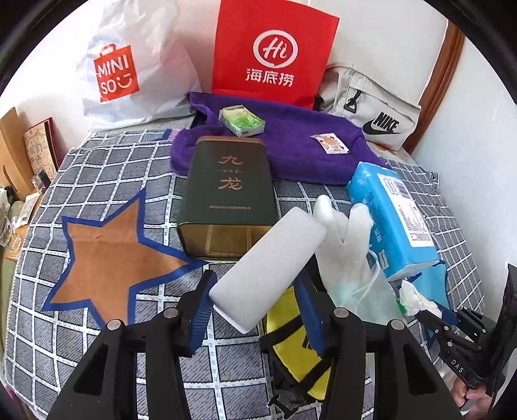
[request] What is the distance between the yellow pouch at (290, 329) and the green packet at (242, 119), measured point to point? Give it in m. No need to be exact. Digits only.
[reply] 0.31
[request] What is the distance between the white sponge block at (268, 268) and the dark green tin at (229, 197), measured point to point? Give it in m. No need to be exact. Digits only.
[reply] 0.07
[request] What is the distance between the red bag at (274, 55) and the orange felt star at (110, 258), measured point to point? Give it in m. No need to be exact. Digits only.
[reply] 0.42
[request] What is the distance between the purple towel at (290, 145) and the white glove at (345, 245), measured point to point? Give it in m. No need to be exact. Digits only.
[reply] 0.22
[request] Measure the width of the dark green tin from the image. Give it in m. No need to be exact. Digits only.
[reply] 0.08
[request] I need to know which is nearer the camera, the red bag or the white sponge block.
[reply] white sponge block
